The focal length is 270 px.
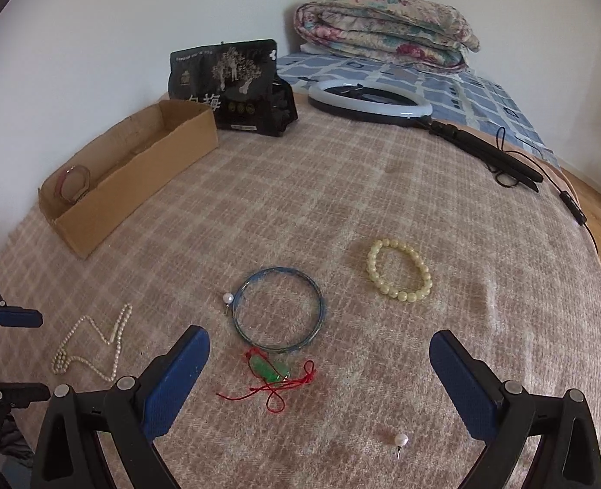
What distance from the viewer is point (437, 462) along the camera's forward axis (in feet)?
0.370

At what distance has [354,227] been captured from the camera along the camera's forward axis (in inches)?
9.75

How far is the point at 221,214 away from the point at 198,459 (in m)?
0.224

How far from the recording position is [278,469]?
0.123m

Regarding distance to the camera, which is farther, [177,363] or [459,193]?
[459,193]

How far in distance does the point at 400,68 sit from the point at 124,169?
98.4 centimetres

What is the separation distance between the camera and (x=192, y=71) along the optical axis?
356mm

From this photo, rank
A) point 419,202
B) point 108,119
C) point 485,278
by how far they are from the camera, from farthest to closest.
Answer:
1. point 108,119
2. point 419,202
3. point 485,278

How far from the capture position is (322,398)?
0.502 feet

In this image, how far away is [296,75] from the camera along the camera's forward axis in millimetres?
677

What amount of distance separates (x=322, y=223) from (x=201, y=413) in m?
0.193

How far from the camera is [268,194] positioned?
0.928ft

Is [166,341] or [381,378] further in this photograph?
[166,341]

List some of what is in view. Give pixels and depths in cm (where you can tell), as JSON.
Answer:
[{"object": "ring light", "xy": [369, 101]}, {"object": "pearl stud", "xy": [400, 441], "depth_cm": 12.6}, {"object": "blue bangle", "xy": [278, 316]}, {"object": "yellow bead bracelet", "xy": [399, 270]}, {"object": "black printed bag", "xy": [229, 84], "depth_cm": 34.8}, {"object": "folded quilt", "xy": [384, 30], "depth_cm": 75.5}]

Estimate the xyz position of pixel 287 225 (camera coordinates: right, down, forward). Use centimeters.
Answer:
(-1.2, -1.8, 25.3)

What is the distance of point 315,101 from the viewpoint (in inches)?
18.15

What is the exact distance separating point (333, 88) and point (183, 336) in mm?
575

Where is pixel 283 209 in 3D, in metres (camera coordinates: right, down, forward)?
(-0.018, -0.036, 0.268)
